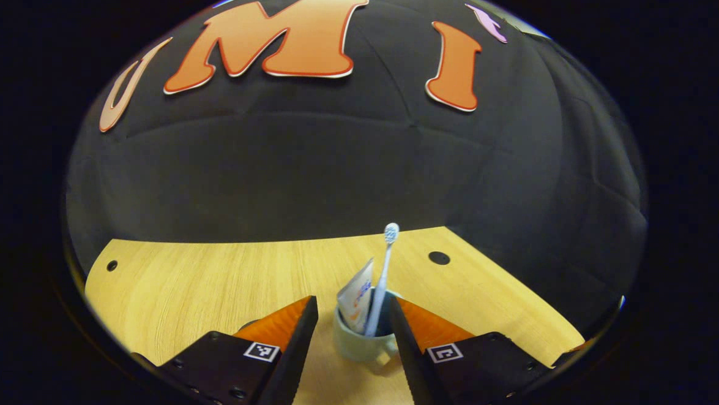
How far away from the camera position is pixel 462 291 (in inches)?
13.57

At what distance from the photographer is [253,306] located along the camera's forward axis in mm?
260

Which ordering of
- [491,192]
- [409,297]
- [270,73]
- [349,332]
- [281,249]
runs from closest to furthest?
[349,332] → [270,73] → [409,297] → [281,249] → [491,192]

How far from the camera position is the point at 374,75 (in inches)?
12.20

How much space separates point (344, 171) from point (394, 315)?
337mm

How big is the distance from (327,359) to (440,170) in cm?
52.1

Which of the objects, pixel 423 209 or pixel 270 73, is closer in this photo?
pixel 270 73

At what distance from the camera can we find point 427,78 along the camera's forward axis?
333 mm

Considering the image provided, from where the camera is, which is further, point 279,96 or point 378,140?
point 378,140

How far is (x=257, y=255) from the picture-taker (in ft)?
1.297

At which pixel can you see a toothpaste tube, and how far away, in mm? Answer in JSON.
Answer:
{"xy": [355, 294], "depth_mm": 148}

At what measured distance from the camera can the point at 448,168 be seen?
483 mm

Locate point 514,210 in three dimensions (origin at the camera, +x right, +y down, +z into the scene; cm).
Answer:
(66.9, 2.6, 65.2)

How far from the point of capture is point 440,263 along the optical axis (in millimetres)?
440

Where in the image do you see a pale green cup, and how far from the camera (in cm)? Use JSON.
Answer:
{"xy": [355, 344], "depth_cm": 15.5}

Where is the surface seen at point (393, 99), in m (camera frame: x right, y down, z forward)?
(0.071, -0.241, 0.348)

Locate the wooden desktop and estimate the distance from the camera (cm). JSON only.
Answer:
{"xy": [208, 282], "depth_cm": 27.4}

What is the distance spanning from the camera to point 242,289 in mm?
290

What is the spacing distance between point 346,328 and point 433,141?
1.482 feet

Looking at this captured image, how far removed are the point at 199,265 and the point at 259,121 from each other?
0.371 m

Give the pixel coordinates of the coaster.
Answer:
(248,324)

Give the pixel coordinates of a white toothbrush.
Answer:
(387, 264)
